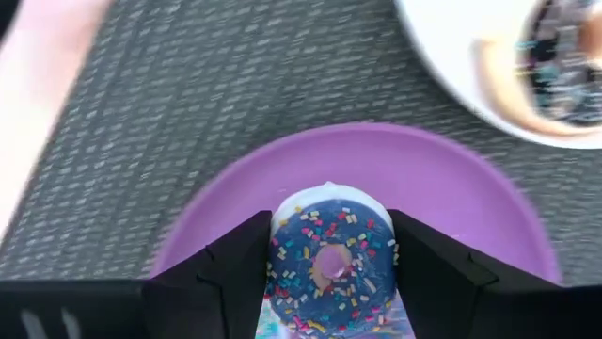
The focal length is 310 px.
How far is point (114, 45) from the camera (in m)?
0.14
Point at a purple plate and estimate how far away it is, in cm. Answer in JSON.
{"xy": [429, 179], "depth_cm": 14.7}
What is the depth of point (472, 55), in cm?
14.1
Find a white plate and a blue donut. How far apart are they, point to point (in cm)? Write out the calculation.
White plate: at (446, 24), depth ~ 14.3 cm
Blue donut: at (337, 311), depth ~ 8.7 cm
Offset across the image ~ 12.4 cm
Depth offset = 14.3 - 8.7 = 5.6 cm
Straight-line distance = sqrt(offset across the image**2 + depth offset**2) = sqrt(12.4**2 + 5.6**2) = 13.6 cm
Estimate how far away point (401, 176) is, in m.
0.15
